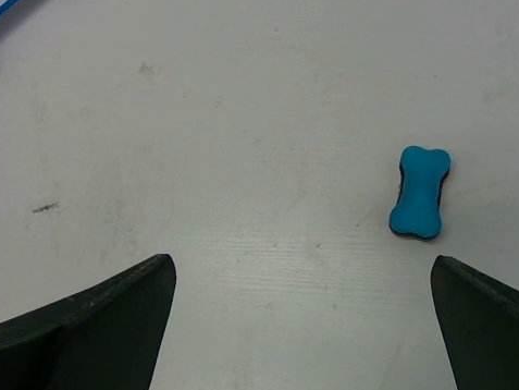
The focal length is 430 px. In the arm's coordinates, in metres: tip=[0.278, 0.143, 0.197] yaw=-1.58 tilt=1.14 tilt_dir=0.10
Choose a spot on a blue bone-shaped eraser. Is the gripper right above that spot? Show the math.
Blue bone-shaped eraser: at (421, 193)
Where the gripper would land: (354, 291)
Error right in the picture ≈ 0.055 m
Error up in the picture ≈ 0.072 m
Picture right, in the arm's axes = (cos(yaw), sin(yaw)) = (cos(-1.58), sin(-1.58)) = (-0.009, -1.000)
Picture up, in the arm's axes = (-sin(yaw), cos(yaw)) = (1.000, -0.009)
Move = error right × picture right + error up × picture up = 0.055 × (-0.009, -1.000) + 0.072 × (1.000, -0.009) = (0.072, -0.056) m
Goal = tip + move = (0.278, 0.143) + (0.072, -0.056) = (0.350, 0.087) m
Length of the move = √(0.072² + (-0.056)²) = 0.091 m
Lined up (within 0.02 m)? 0.091 ≥ 0.02, so no
